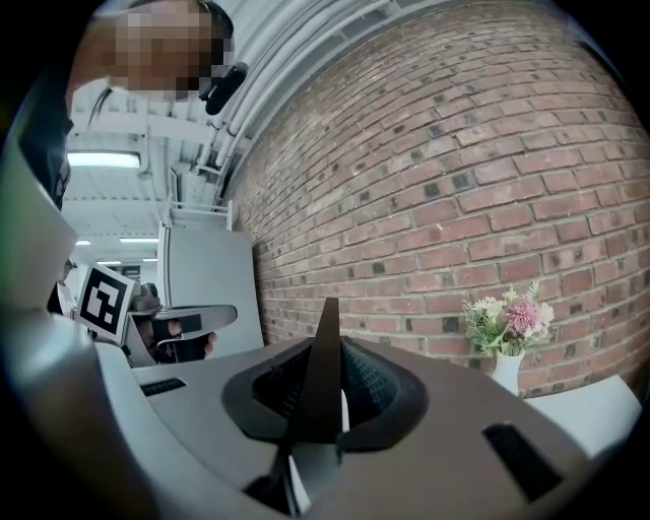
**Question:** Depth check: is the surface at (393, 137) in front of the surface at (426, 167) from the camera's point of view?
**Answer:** No.

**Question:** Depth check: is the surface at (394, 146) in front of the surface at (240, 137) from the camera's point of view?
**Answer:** Yes.

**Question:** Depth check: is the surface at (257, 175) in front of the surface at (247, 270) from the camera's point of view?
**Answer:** No.

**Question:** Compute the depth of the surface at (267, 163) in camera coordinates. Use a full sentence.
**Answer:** The surface at (267, 163) sits 102.7cm from the camera.

